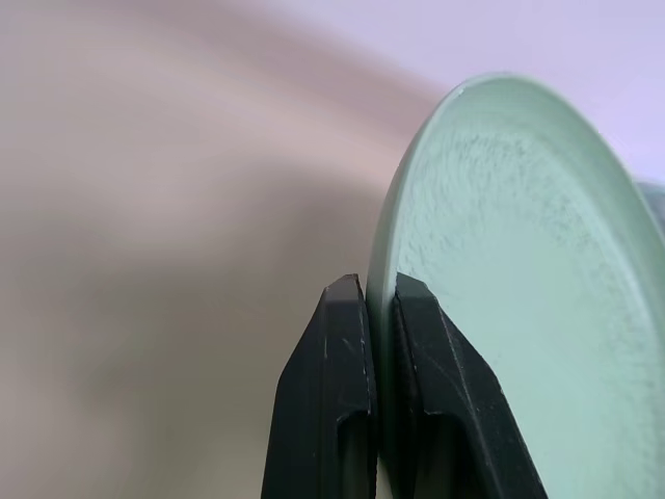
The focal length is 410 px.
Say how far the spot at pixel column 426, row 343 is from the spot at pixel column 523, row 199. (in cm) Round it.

12

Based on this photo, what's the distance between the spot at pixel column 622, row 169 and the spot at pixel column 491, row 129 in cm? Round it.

9

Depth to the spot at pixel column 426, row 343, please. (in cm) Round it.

7

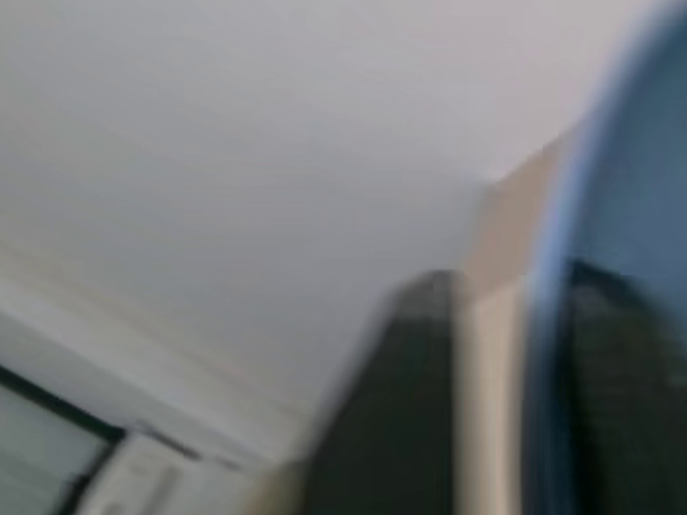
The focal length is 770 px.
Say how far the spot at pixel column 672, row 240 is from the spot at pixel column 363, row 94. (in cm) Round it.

74

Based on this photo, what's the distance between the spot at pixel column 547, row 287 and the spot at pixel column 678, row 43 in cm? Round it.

5

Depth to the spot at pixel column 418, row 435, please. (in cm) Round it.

7

